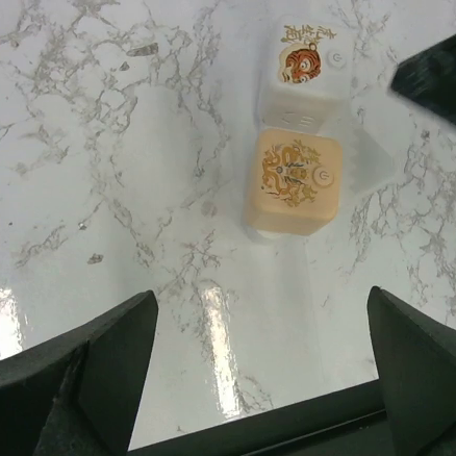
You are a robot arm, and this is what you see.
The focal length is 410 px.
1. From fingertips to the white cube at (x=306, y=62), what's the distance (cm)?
about 18.8 cm
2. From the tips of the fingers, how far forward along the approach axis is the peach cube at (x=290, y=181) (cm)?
about 11.6 cm
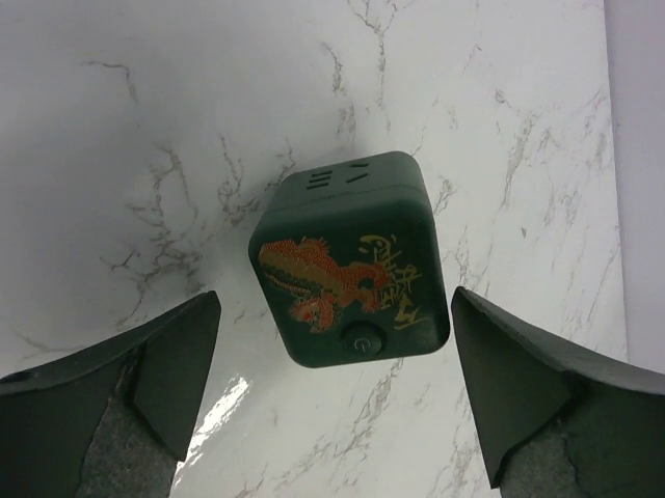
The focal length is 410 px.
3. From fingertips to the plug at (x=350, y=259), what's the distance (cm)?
about 3.4 cm
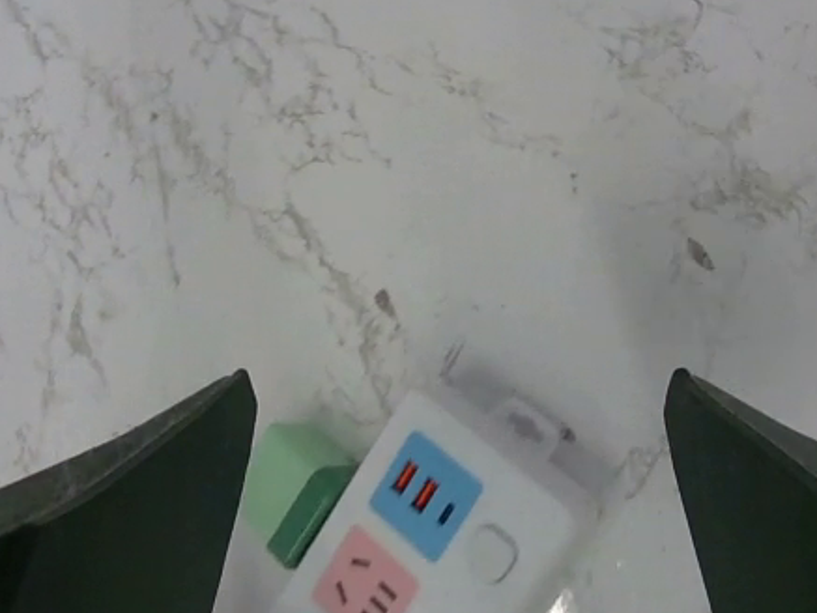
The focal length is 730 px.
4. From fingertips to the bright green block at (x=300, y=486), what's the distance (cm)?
about 15.7 cm
